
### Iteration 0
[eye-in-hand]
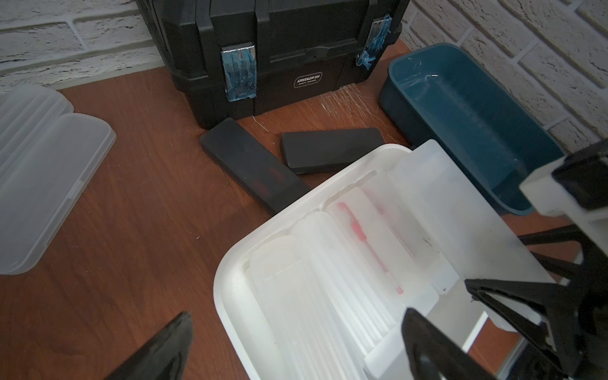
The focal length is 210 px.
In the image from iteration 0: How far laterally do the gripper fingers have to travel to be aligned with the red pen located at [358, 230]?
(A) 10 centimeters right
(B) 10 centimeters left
(A)


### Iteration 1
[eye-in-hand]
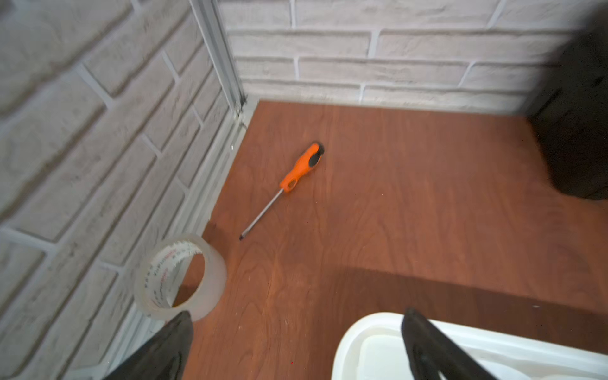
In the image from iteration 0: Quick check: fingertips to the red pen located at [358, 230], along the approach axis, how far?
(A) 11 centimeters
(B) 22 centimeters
(B)

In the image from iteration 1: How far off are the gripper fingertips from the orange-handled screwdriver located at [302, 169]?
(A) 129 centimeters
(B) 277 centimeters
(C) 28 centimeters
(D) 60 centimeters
(C)

